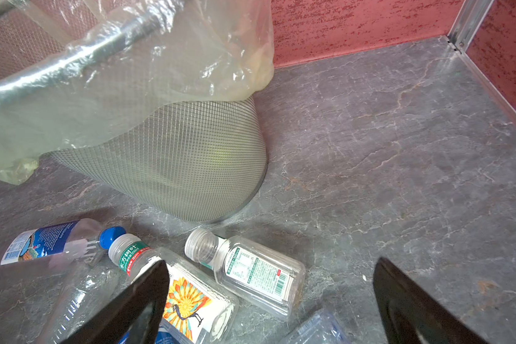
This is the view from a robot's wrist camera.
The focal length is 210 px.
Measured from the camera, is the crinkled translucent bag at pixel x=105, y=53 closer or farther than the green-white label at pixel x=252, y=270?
closer
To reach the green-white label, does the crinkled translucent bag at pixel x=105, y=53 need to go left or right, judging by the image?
right
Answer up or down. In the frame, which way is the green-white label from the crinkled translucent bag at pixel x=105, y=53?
down
